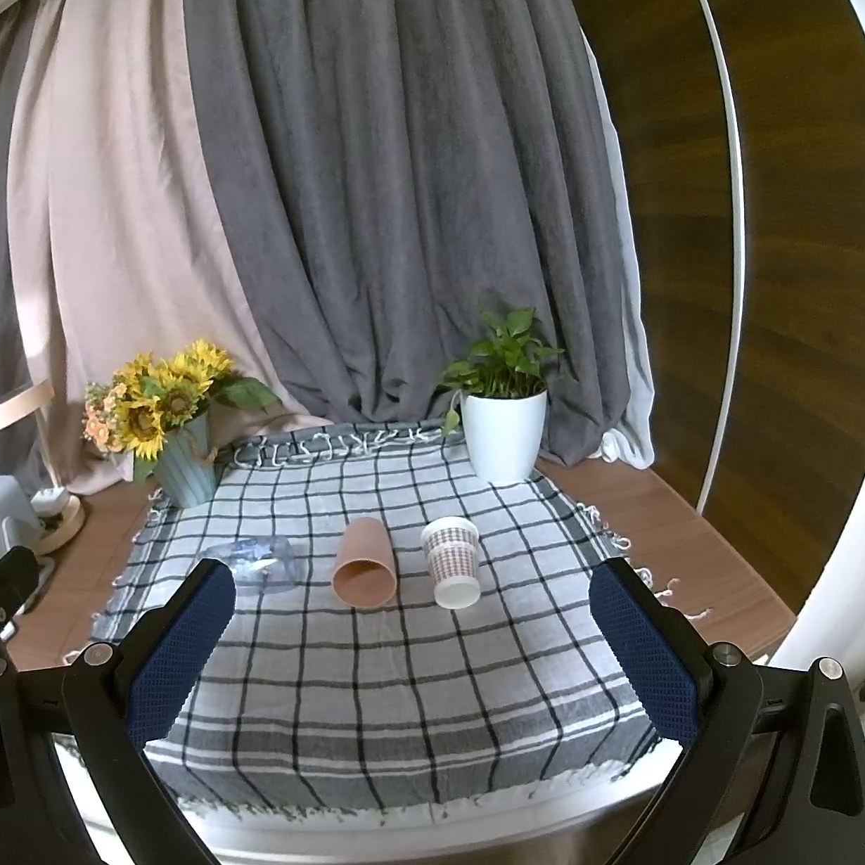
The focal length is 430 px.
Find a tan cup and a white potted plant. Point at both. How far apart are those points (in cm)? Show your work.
Tan cup: at (363, 577), depth ~ 50.8 cm
White potted plant: at (501, 387), depth ~ 66.0 cm
Offset in the image plane ~ 31.7 cm
Depth offset = 66.0 - 50.8 = 15.2 cm
Straight-line distance = sqrt(offset in the image plane**2 + depth offset**2) = sqrt(31.7**2 + 15.2**2) = 35.2 cm
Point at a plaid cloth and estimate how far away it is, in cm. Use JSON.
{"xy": [317, 702], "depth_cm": 36.5}
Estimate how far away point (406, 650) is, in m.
0.424
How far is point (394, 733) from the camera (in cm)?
33.2
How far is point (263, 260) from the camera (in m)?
0.671
